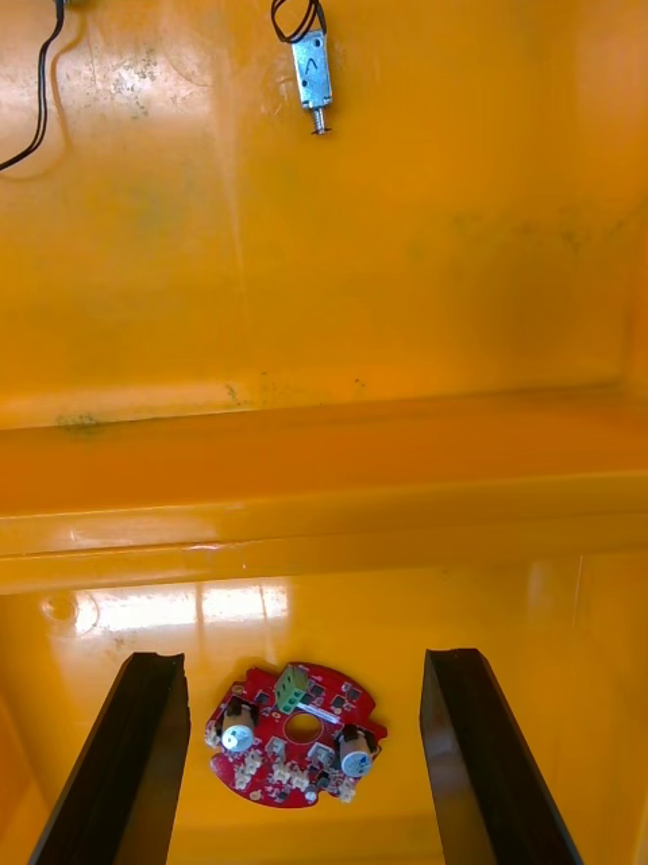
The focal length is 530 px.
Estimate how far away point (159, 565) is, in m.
0.172
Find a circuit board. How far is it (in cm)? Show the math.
Pixel: (276, 767)
Edge pixels: (224, 696), (342, 764)
Apparent size = √((342 − 224)² + (764 − 696)²) = 136 px
Real size ≈ 7.4 cm
Distance from the camera = focal length × real size / apparent size = 530 × 7.4 / 136 = 28.8 cm
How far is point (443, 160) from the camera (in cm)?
18.7
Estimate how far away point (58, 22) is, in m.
0.170
